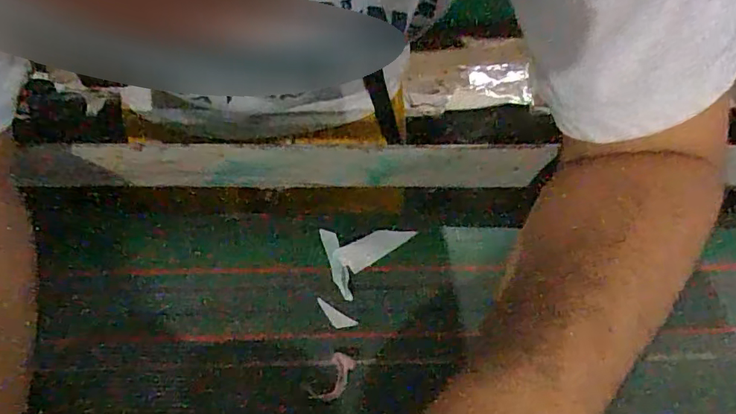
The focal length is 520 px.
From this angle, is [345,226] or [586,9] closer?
[586,9]

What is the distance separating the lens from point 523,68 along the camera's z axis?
12.95 inches

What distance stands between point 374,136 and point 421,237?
0.287 ft

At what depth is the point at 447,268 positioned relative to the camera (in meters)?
0.325

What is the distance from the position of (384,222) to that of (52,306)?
7.81 inches

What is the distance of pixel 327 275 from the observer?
0.317 meters

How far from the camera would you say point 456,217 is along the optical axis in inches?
13.65

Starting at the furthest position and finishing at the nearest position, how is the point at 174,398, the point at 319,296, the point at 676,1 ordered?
the point at 319,296, the point at 174,398, the point at 676,1

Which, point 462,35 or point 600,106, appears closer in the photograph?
point 600,106

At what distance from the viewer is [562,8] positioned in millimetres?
265

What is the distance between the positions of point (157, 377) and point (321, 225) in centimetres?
13.2

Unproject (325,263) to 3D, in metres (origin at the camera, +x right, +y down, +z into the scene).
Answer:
(-0.027, 0.036, 0.322)

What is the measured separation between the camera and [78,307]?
0.914 feet

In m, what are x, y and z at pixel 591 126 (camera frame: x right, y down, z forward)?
(0.122, -0.044, 0.281)

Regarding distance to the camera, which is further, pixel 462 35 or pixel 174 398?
pixel 462 35

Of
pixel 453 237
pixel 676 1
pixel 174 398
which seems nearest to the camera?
pixel 676 1

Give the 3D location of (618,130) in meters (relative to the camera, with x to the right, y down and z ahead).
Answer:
(0.133, -0.040, 0.274)

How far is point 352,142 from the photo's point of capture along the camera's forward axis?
38.3 centimetres

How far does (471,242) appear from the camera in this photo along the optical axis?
1.088ft

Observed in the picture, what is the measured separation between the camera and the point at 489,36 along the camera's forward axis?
1.090 feet

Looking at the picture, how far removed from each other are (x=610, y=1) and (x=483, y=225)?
0.486 ft

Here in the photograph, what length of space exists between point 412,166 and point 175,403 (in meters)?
0.221

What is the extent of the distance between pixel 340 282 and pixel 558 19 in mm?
190
